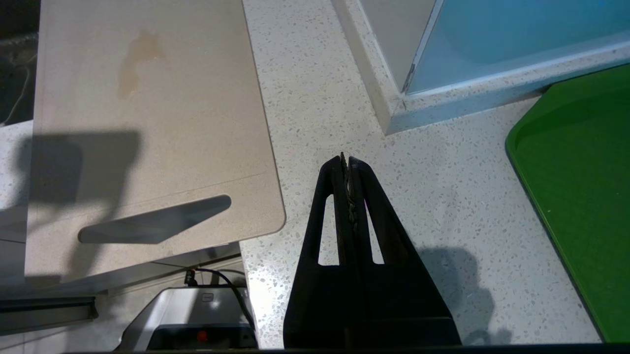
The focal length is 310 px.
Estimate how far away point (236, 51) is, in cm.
37.7
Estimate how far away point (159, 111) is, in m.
0.354
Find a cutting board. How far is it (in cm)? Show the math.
Location: (147, 123)
Endpoints: (33, 143), (270, 143)
Size in the image = 270 - 33 = 237 px
Actual size ≈ 27.0 cm
Depth = focal length · actual size / size in the image = 310 · 27.0 / 237 = 35.3 cm
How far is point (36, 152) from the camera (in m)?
0.345
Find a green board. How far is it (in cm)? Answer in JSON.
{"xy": [580, 196], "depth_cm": 30.4}
